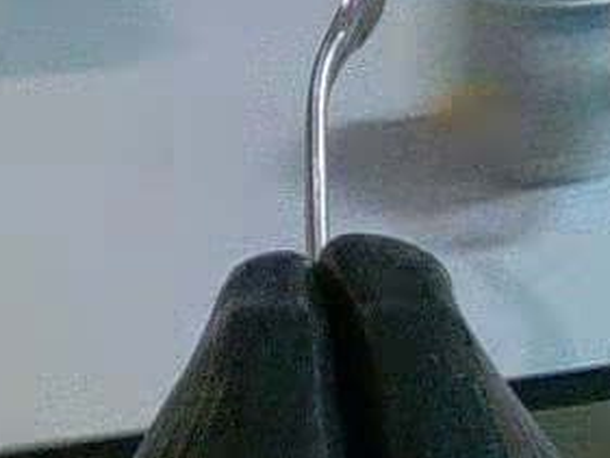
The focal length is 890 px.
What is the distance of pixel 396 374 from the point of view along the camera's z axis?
69 mm

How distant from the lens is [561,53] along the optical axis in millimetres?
325

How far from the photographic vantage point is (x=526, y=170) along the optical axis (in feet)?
1.17

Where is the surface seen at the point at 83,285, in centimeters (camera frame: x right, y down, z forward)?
(-7.8, 2.0, 30.1)

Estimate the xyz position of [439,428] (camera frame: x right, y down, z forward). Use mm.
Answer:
(9, 14, 64)

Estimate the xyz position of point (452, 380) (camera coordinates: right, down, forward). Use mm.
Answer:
(11, 12, 69)

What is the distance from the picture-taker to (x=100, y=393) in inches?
10.16

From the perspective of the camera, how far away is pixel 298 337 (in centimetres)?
7.4

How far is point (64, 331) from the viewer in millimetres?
280

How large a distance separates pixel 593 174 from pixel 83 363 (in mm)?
217

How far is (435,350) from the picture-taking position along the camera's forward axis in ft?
0.24

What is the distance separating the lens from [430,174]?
363 millimetres

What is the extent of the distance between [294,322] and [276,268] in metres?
0.01

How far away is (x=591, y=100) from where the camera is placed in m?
0.34
